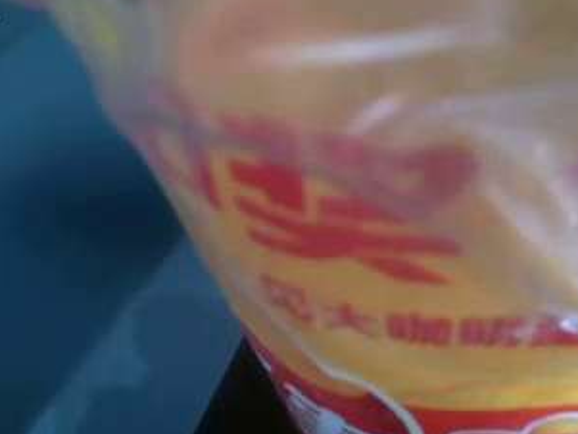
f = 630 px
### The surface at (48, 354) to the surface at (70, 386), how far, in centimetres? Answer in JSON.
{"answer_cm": 1.7}

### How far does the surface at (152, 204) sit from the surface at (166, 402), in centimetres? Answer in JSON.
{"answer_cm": 9.6}

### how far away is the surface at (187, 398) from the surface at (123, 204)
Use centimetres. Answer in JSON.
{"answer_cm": 10.0}

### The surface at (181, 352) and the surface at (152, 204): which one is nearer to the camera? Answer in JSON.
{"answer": "surface at (181, 352)"}

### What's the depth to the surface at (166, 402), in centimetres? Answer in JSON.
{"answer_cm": 23.5}

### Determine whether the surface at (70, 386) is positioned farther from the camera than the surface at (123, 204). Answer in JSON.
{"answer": false}

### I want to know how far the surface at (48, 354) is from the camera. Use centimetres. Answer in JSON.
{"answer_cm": 25.1}

